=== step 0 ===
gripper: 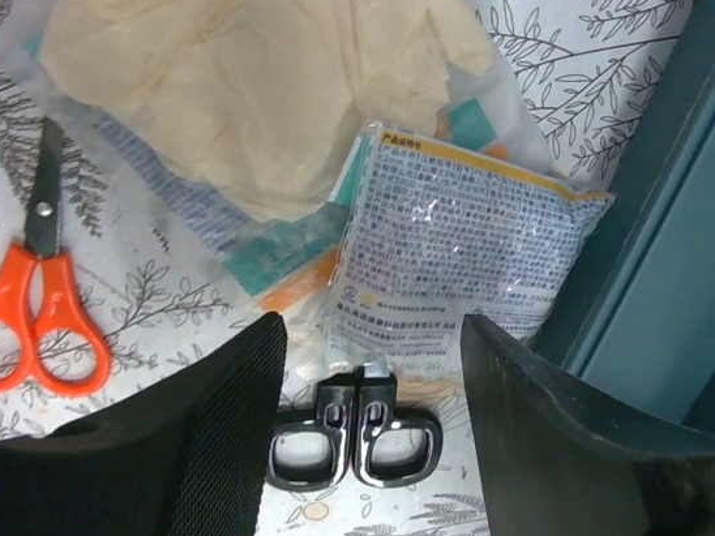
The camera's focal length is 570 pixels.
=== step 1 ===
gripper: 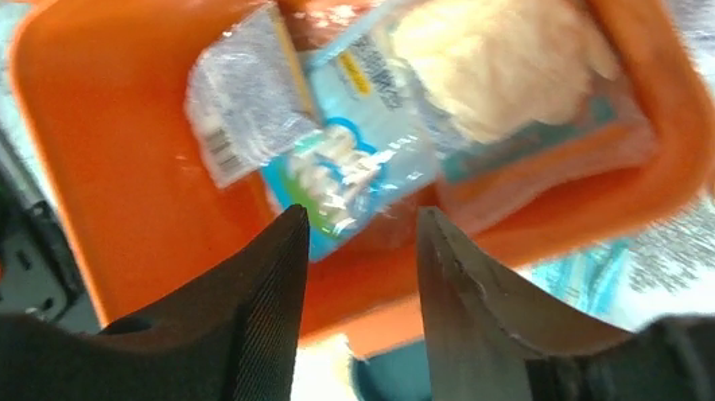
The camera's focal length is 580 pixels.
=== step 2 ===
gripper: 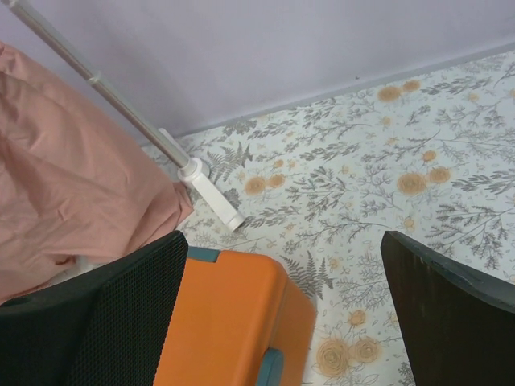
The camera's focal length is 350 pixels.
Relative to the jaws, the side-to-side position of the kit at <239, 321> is 0.04 m left.
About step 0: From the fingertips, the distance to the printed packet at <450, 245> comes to 0.03 m.
